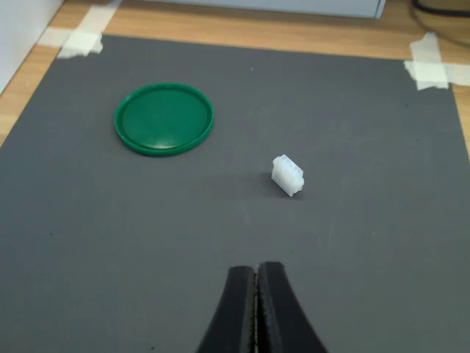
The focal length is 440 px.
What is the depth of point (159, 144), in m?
0.384
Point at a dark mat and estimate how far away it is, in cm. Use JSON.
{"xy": [352, 243], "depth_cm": 33.1}
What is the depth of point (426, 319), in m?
0.297
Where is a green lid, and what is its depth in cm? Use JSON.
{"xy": [163, 118], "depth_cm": 40.3}
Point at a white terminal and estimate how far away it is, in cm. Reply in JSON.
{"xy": [288, 176], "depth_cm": 35.1}
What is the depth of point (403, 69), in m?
0.451
